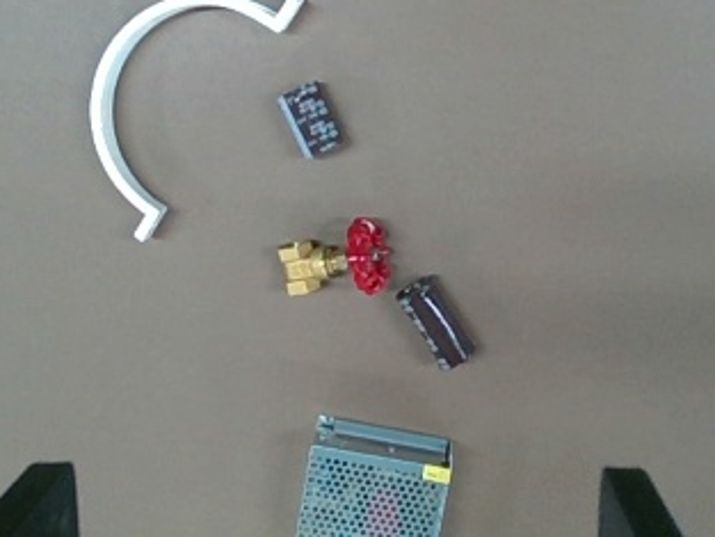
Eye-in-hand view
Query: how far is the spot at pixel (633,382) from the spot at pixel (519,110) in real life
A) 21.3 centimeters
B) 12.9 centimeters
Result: A
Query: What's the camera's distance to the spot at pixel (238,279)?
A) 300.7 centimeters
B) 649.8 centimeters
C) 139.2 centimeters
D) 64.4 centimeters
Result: D
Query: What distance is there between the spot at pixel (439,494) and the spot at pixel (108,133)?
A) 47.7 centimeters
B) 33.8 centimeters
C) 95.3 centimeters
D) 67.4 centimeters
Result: B
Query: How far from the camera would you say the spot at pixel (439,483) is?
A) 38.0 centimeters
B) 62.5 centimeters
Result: B
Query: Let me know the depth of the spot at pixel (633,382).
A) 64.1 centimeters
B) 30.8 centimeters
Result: A
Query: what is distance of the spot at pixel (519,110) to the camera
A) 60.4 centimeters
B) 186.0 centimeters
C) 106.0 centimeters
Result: A
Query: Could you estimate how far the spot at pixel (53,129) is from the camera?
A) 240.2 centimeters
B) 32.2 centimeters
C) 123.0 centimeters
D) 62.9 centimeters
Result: D
